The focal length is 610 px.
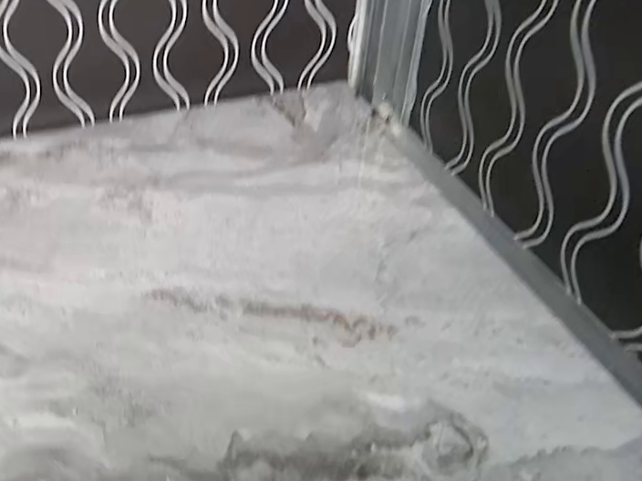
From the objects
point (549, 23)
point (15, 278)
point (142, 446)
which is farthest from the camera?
point (549, 23)

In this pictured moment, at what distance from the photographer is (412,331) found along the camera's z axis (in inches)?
12.90

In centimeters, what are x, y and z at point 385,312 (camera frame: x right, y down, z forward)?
(2.7, 3.3, 33.5)

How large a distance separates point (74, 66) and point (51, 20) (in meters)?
0.04

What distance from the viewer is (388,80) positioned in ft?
1.72

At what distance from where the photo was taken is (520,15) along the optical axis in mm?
414

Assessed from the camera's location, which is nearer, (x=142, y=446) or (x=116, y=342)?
(x=142, y=446)

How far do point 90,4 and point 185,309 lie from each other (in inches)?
9.80

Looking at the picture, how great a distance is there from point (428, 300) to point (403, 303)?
0.01m

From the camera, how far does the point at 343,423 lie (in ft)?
0.93

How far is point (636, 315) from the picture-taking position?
38.5 centimetres

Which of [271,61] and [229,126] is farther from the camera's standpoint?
[271,61]

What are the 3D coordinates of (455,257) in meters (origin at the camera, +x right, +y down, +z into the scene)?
(0.065, 0.007, 0.370)

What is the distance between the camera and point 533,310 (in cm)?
34.6

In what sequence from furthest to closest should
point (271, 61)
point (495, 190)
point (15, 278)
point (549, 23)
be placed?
point (271, 61) > point (495, 190) > point (549, 23) > point (15, 278)

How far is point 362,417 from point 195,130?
241 mm

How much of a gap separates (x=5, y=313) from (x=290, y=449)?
159 millimetres

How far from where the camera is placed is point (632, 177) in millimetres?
367

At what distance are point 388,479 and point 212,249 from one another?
147mm

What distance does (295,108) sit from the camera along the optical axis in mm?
472

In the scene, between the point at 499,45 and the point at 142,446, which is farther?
the point at 499,45

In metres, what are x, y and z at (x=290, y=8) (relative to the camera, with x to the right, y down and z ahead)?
(-0.026, -0.172, 0.494)

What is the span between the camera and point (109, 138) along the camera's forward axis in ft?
1.41
